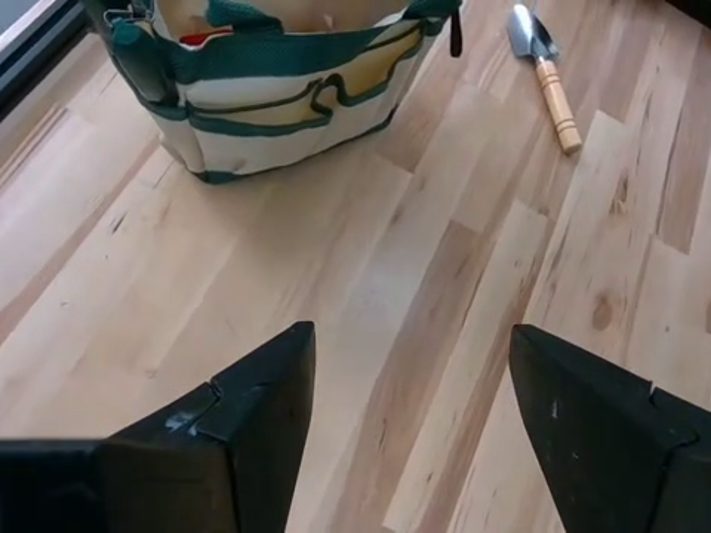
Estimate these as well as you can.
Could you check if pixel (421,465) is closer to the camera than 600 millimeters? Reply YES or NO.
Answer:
YES
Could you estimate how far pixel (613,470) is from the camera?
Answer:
approx. 68 millimeters
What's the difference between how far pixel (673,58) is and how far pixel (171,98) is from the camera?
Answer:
approx. 275 millimeters
